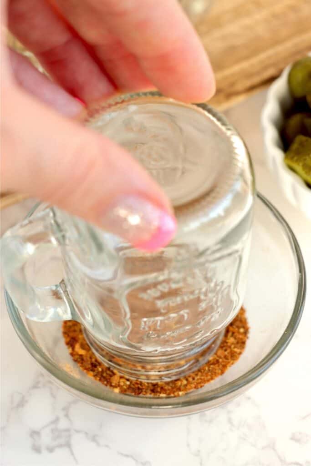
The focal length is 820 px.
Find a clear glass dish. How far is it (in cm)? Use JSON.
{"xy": [261, 315], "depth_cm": 40.7}
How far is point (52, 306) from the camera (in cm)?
37.3
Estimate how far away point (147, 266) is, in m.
0.34
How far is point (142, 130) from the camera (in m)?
0.35
